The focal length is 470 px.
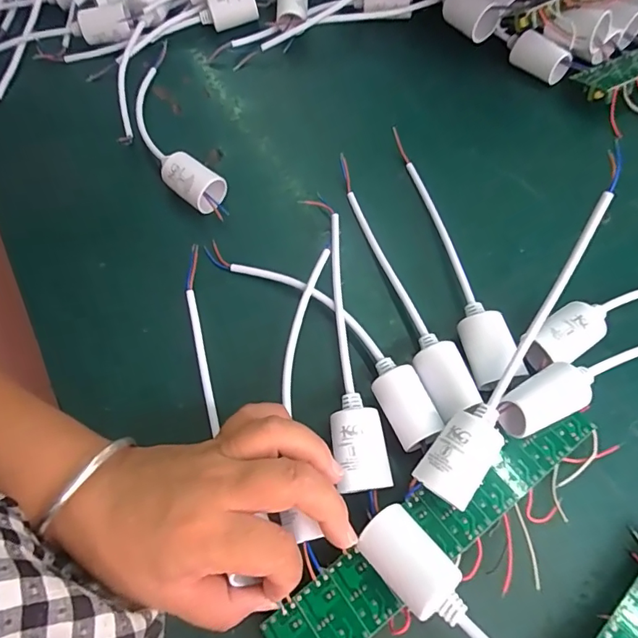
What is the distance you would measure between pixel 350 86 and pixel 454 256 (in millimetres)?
189

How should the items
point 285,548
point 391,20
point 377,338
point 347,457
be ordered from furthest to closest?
point 391,20 → point 377,338 → point 347,457 → point 285,548

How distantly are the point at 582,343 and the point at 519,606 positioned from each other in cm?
14.8

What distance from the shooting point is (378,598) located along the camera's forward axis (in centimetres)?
23.5

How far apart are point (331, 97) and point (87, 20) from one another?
0.820ft

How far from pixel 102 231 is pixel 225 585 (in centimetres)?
25.6

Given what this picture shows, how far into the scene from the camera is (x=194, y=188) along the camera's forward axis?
34.2 cm

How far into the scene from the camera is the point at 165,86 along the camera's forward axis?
1.432ft

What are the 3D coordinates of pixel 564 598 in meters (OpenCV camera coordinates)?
(0.126, 0.144, 0.242)

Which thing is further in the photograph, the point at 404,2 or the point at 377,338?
the point at 404,2

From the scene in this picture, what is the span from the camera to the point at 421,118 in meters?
0.389

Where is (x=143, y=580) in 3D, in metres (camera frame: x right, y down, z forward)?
(-0.078, 0.116, 0.210)

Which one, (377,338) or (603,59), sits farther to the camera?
(603,59)

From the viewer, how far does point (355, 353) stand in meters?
0.302

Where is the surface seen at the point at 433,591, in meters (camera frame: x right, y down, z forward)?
(0.050, 0.119, 0.206)

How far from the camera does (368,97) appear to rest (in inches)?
15.65

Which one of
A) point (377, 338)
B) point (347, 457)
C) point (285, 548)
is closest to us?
point (285, 548)

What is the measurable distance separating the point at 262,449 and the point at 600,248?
0.876 feet

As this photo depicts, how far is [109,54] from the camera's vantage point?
0.449 metres

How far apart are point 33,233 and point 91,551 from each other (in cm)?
23.5

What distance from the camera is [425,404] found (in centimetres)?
26.1

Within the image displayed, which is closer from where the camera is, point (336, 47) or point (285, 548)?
point (285, 548)

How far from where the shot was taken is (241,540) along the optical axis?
203 millimetres
